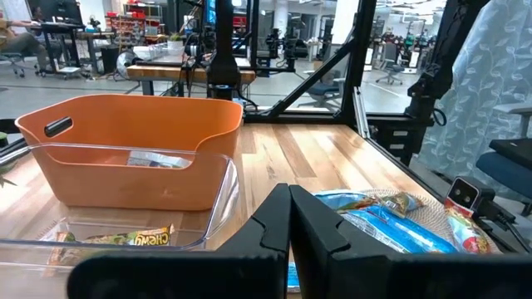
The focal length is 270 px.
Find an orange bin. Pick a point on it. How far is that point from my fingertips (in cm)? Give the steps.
Where the fingertips would meet: pixel (293, 199), depth: about 11.0 cm
Orange bin: pixel (187, 124), depth: about 51.0 cm
Ahead = object depth - fingertip depth = 51.0 - 11.0 = 40.0 cm
Right of the fingertips: about -16.3 cm
Down from the fingertips: about -7.1 cm
Straight-line distance = sqrt(ahead^2 + right^2 + down^2) = sqrt(40.0^2 + (-16.3)^2 + (-7.1)^2) = 43.8 cm
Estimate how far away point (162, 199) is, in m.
0.373
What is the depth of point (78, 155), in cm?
42.0
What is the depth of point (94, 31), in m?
3.701
